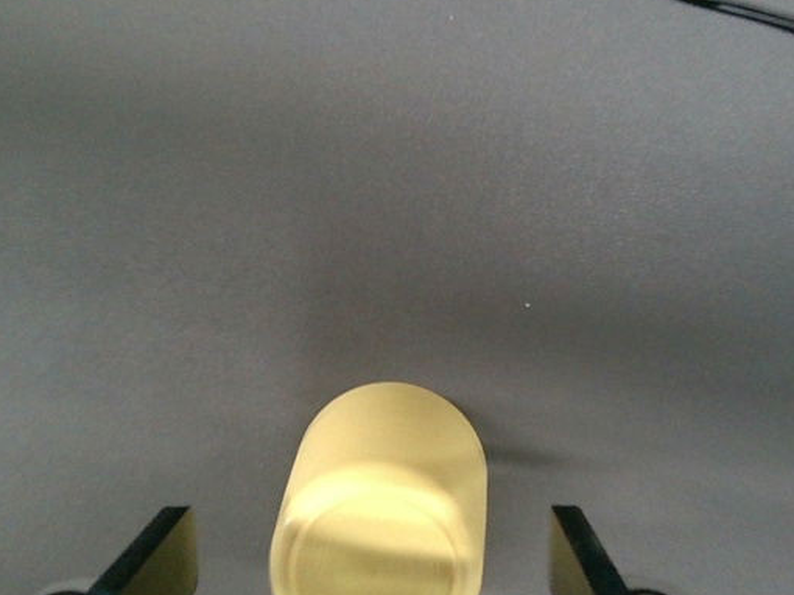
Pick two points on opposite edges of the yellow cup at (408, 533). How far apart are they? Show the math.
Actual span ~ 5.7 cm
Opposite edges: (283, 502), (484, 553)
Apparent span = sqrt((484 - 283)**2 + (553 - 502)**2) = 207 px
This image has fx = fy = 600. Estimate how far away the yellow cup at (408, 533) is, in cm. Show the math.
Distance = focal length * actual span / apparent span = 600 * 5.7 / 207 = 16.5 cm
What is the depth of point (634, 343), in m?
0.238
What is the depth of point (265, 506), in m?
0.245
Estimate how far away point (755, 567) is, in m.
0.241
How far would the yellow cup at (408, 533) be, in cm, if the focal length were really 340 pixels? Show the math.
Distance = focal length * actual span / apparent span = 340 * 5.7 / 207 = 9.4 cm
